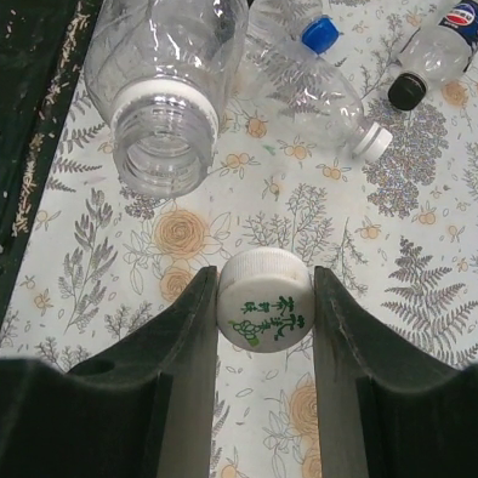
Input: From the camera's view, the blue cap at (319, 35) is on which side of the dark cap at (409, 90): left or right?
Output: Left
Input: A rangefinder aimed at the white cap at (266, 303) accidentally measured the blue cap at (319, 35) instead. Is the resulting reading for the white cap at (266, 303) too low or too high?
Output: Too high
Input: Is the blue cap at (319, 35) lost if only the left half of the frame is kept?
Output: Yes
Input: If the white cap at (266, 303) is struck on the side facing toward the dark cap at (409, 90), which way does it get knocked from the camera's view, right or left?
Output: Left
Input: Dragging both straight at the camera, does the dark cap at (409, 90) reach it before the white cap at (266, 303)?
Output: No
